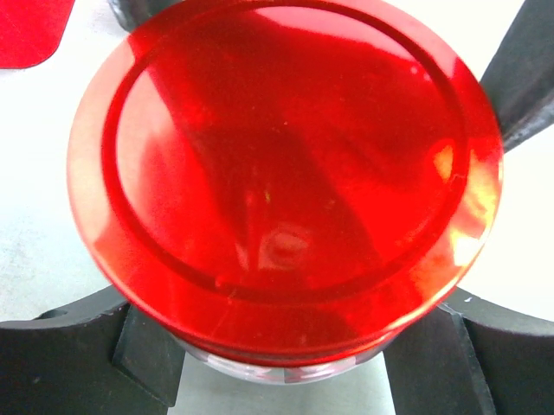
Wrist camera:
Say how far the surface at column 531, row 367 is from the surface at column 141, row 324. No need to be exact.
8 centimeters
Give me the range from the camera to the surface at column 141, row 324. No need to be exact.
9 centimeters
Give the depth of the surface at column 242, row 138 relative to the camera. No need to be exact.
5 centimeters
